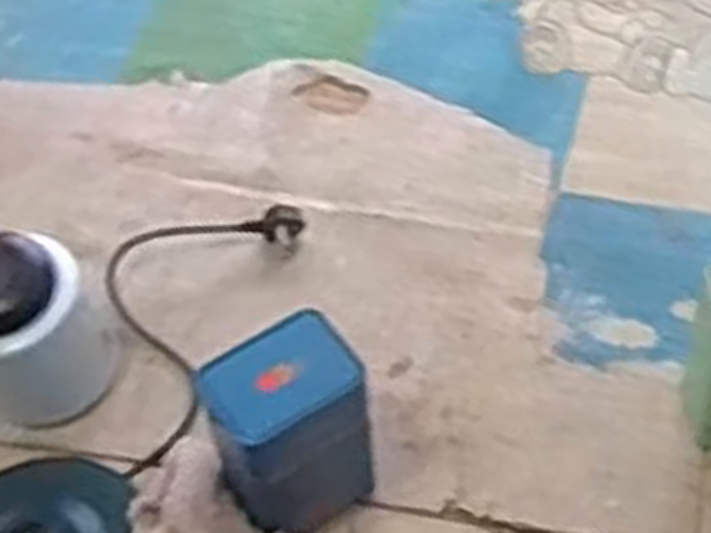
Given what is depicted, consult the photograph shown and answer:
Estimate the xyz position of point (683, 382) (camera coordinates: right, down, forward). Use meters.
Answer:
(0.222, 0.079, 0.897)

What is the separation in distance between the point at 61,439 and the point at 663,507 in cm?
40.1

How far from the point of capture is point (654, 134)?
3.406ft

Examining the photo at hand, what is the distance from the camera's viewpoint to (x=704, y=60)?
107.5 cm

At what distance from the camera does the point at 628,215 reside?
0.996m

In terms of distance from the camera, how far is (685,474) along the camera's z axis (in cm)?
87.0

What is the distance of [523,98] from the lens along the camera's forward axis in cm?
107.5

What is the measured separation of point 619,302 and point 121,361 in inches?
13.55

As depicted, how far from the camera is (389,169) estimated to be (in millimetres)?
1045

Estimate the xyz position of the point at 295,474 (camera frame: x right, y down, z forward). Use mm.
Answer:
(-33, 121, 807)

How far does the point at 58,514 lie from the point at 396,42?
46.9 cm

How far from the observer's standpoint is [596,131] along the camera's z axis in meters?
1.051

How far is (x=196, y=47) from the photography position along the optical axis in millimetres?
1141

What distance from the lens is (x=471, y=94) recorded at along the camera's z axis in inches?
42.50

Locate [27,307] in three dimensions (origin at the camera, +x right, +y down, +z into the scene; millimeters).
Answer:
(-198, 25, 884)

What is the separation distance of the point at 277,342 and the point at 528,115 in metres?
0.357

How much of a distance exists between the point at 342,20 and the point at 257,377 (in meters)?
0.449

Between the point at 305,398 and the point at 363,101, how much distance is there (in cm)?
36.5
